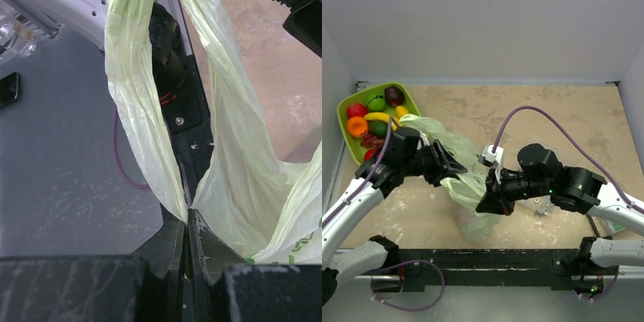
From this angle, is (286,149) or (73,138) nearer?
(286,149)

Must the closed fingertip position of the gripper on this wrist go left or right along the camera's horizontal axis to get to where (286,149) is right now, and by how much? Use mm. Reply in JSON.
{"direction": "right", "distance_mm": 160}

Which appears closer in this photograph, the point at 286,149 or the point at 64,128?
the point at 286,149

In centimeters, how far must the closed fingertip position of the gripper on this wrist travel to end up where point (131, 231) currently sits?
33.8

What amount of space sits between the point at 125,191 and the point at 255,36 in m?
0.326

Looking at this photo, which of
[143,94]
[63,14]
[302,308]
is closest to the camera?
[302,308]

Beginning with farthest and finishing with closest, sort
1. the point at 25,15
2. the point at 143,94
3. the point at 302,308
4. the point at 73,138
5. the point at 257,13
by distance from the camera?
the point at 25,15 > the point at 73,138 > the point at 257,13 > the point at 143,94 > the point at 302,308

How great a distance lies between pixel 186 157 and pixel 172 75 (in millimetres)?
129

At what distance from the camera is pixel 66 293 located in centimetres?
3.2

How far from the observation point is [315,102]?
14.96 inches

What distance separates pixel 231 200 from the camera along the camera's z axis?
164 mm

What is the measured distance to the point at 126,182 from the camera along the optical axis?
496 millimetres

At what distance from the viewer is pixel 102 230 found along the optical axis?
49.8 cm

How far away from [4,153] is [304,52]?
2.082 ft

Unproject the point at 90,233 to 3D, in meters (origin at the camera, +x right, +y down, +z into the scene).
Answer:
(-0.118, 0.123, 0.509)

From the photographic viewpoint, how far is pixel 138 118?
0.117 metres

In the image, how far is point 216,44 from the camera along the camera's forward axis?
0.448 feet

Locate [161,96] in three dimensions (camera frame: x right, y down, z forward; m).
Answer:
(0.002, -0.107, 0.493)

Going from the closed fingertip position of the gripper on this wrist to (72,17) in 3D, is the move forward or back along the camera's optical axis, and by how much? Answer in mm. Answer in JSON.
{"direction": "forward", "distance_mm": 201}

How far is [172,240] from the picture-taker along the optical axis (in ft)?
0.309

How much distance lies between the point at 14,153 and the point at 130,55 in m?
0.626

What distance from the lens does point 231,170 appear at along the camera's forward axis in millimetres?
161

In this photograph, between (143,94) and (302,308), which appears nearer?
(302,308)

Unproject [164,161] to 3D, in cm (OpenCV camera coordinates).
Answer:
(0.2, 0.0, 11.9)

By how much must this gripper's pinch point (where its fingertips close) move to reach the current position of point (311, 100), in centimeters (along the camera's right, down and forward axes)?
(19.4, -11.1, 23.6)

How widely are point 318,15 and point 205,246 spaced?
166mm

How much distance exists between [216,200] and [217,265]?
0.284 feet
